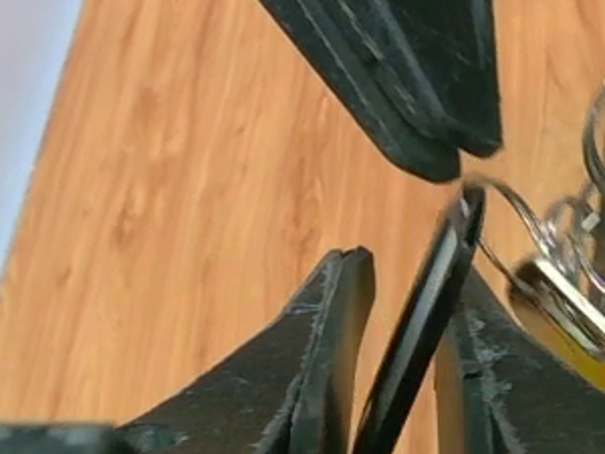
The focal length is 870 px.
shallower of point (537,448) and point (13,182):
point (537,448)
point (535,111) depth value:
513 mm
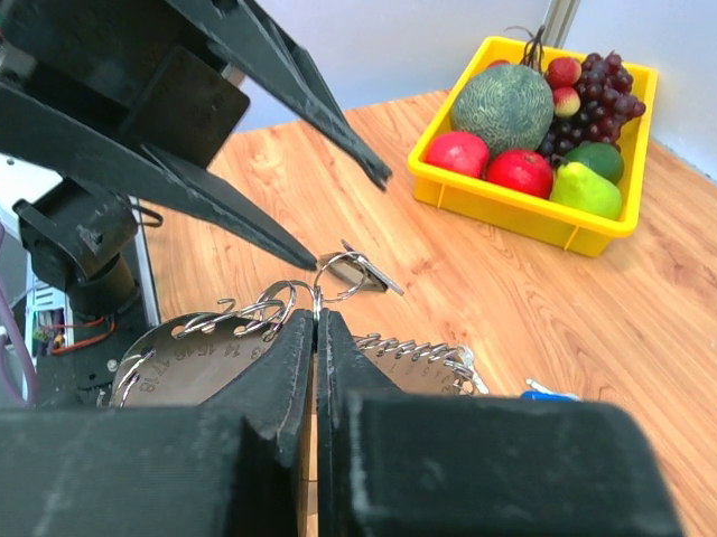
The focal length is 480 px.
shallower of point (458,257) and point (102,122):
point (102,122)
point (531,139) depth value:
592 mm
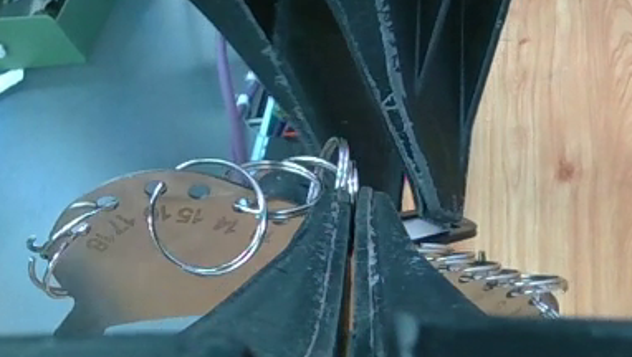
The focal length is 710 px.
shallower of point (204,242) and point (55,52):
point (204,242)
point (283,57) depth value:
198 mm
